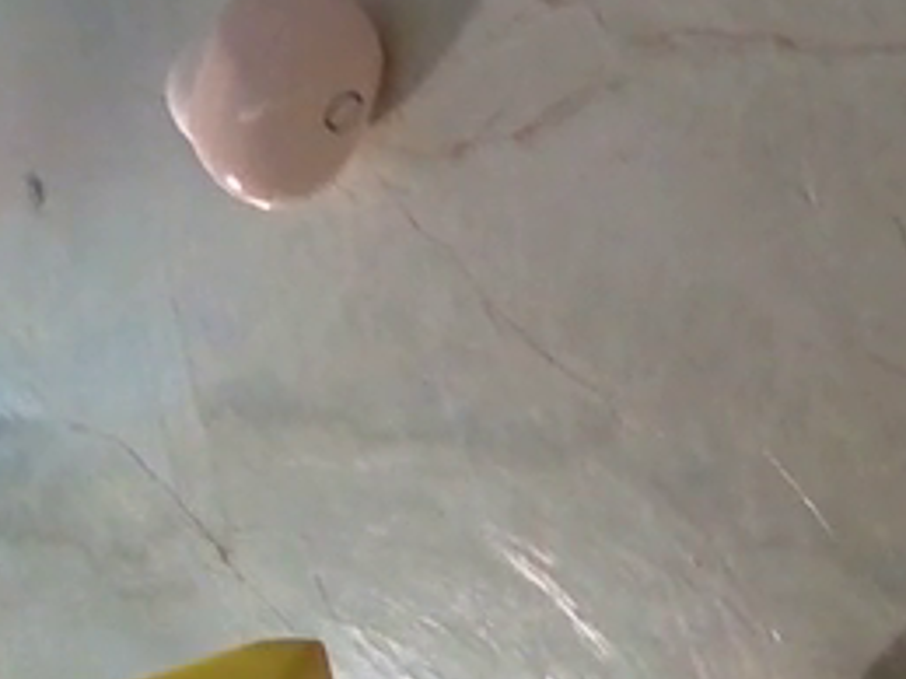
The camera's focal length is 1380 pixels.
the pale pink earbud at pixel (271, 92) aperture needed: 2 centimetres.
camera depth of the pale pink earbud at pixel (271, 92): 12 centimetres.
